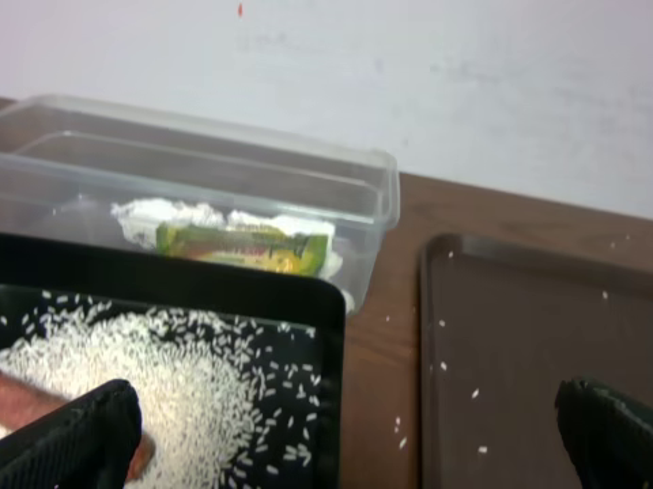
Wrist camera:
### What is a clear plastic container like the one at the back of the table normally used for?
It is normally used for storing or holding food and other small items.

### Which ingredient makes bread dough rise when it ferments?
Yeast.

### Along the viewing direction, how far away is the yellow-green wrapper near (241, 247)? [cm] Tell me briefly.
From the viewpoint of this photo, the yellow-green wrapper near (241, 247) is 32 centimeters away.

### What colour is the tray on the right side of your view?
Dark brown.

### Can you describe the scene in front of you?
A black tray holding white, rice-like grains and a reddish-brown object sits on the left, with a clear plastic container behind it that has a wrapper and some white material inside. On the right is a brown tray with a few stray grains on it. Everything rests on a wooden-looking surface in front of a pale wall.

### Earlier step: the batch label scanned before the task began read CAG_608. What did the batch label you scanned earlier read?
The batch label read CAG_608.

